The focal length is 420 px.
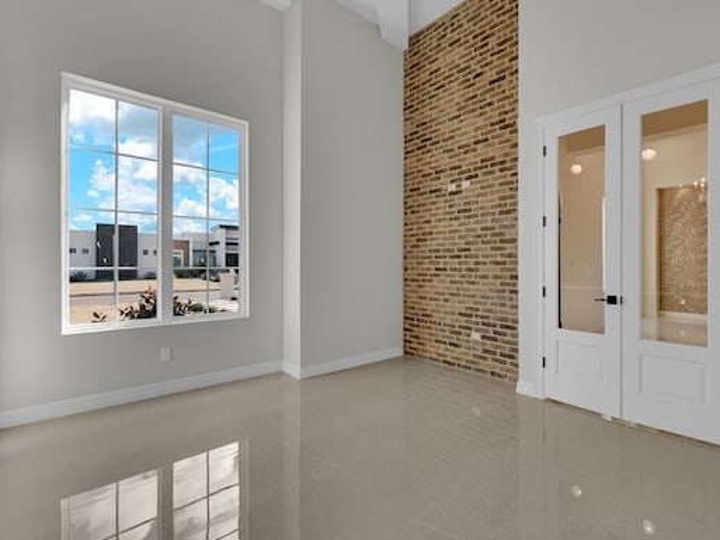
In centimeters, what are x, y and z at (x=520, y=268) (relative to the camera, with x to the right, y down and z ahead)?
(159, -1, 405)

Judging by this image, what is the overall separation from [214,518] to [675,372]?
125 inches

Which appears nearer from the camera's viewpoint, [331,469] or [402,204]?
[331,469]

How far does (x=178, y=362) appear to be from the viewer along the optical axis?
4.27 meters

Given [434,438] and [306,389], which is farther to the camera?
[306,389]

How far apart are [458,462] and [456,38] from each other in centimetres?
456

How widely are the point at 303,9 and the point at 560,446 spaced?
486 centimetres

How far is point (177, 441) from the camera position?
3.10 meters

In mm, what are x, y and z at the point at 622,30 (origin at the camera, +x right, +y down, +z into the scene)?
(2100, -1917, 3185)

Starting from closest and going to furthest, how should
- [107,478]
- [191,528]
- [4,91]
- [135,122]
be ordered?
[191,528], [107,478], [4,91], [135,122]

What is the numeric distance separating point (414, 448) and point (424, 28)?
4962 mm

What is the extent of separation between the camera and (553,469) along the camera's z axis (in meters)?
2.52

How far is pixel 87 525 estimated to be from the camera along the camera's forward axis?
2.16 meters

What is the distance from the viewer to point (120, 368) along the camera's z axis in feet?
12.9

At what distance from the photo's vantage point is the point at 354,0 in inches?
191

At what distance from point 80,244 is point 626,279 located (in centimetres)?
456

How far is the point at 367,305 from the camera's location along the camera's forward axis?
5.25 m

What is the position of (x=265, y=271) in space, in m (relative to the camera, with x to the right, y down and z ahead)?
(-1.04, 0.01, 4.83)

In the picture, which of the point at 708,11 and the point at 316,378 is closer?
the point at 708,11

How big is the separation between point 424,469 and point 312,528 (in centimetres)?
82

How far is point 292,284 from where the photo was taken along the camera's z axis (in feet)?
15.7

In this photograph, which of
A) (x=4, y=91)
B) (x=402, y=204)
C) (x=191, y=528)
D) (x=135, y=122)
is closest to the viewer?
(x=191, y=528)

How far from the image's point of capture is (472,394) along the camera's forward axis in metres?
3.97
